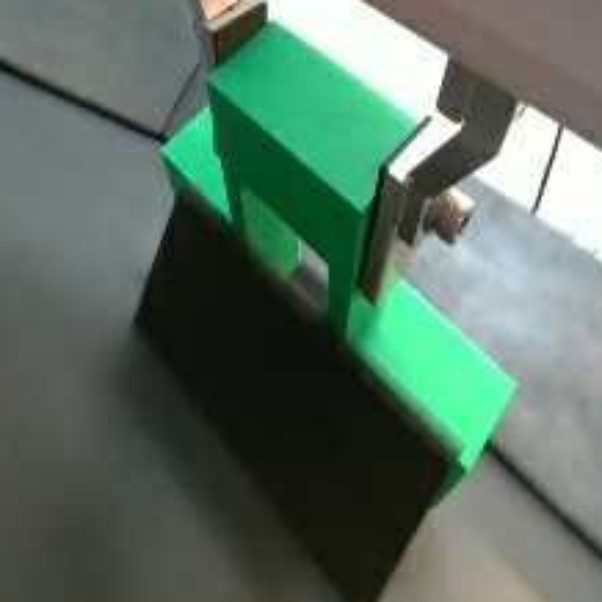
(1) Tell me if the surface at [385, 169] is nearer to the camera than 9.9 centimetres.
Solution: Nope.
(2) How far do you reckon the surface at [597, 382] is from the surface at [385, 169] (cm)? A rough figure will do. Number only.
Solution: 30
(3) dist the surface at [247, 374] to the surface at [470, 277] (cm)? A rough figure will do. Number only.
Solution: 30
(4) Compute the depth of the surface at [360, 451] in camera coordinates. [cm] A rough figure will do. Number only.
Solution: 13
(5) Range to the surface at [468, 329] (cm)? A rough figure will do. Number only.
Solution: 37
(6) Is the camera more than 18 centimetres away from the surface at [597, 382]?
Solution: Yep.
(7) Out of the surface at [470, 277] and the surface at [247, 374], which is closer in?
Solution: surface at [247, 374]
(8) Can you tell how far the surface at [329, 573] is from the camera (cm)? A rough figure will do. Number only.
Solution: 13
